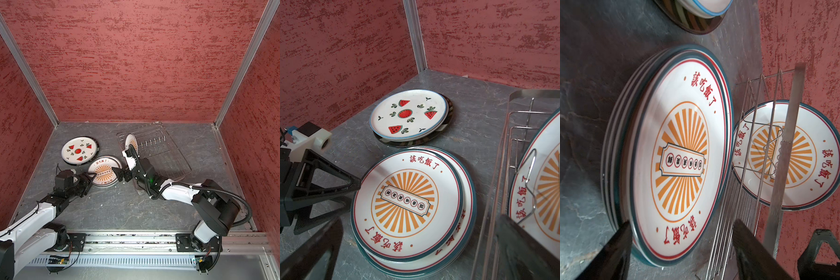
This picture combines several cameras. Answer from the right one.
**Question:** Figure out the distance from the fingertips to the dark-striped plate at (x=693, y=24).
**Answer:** It measures 16.1 centimetres.

